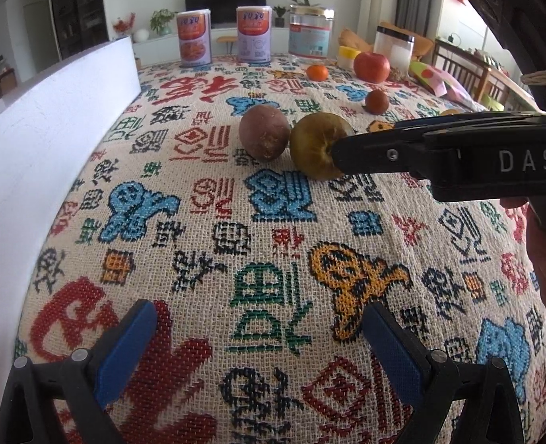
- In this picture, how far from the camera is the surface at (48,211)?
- 13.4 centimetres.
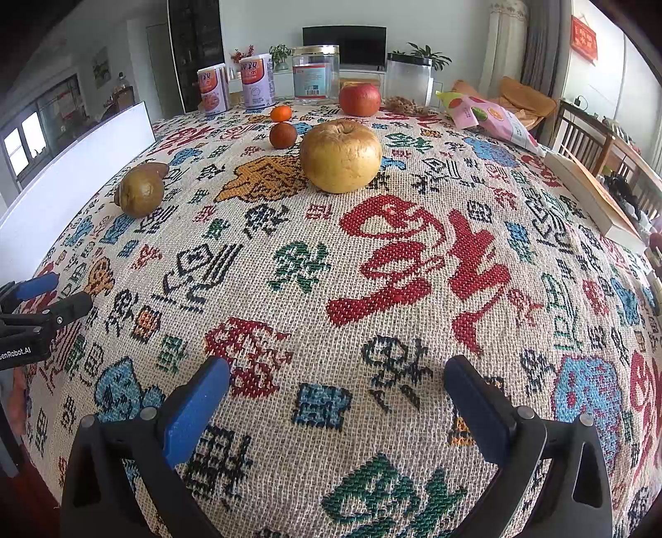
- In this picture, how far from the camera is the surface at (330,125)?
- 17.0 centimetres.
